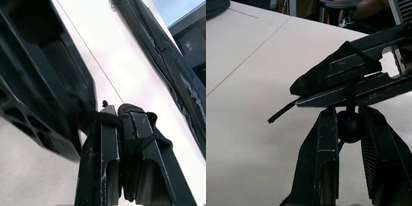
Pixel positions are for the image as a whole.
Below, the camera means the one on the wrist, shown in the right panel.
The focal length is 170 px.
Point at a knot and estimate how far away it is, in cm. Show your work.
Pixel: (349, 126)
Opposite edges: (350, 112), (352, 142)
Size in pixels = √((352 - 350)² + (142 - 112)²) = 30 px
Physical size ≈ 1.6 cm
Distance from the camera = focal length · physical size / size in pixels = 170 · 1.6 / 30 = 9.1 cm
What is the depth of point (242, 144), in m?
0.191
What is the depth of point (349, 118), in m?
0.088
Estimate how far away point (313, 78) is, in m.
0.085
